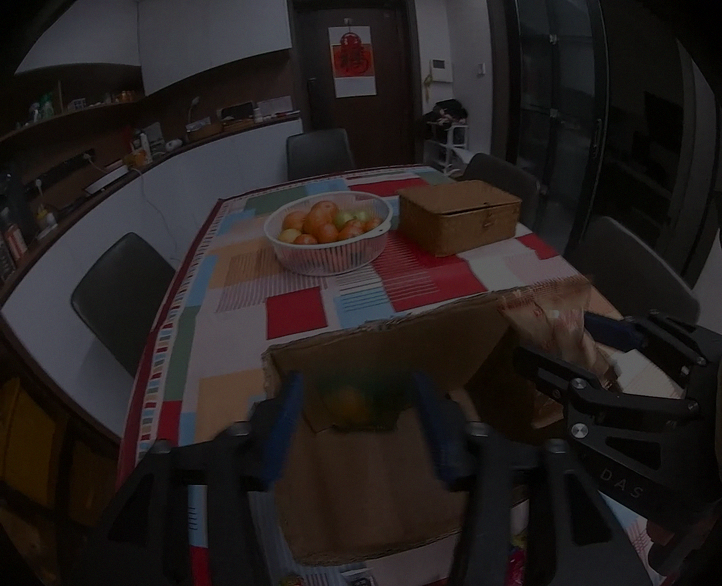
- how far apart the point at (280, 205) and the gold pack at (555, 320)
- 83.2 cm
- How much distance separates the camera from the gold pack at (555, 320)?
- 11.8 cm
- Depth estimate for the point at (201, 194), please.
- 158.6 cm
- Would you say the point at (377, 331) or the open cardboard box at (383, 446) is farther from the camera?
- The open cardboard box at (383, 446)
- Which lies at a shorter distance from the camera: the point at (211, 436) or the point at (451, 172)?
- The point at (211, 436)
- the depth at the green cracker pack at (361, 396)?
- 24.4 cm
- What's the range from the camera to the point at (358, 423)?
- 27.5 cm
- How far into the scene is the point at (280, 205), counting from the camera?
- 80.3 cm
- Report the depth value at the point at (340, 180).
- 92.4 cm
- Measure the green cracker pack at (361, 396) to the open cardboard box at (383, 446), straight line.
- 7.0 cm
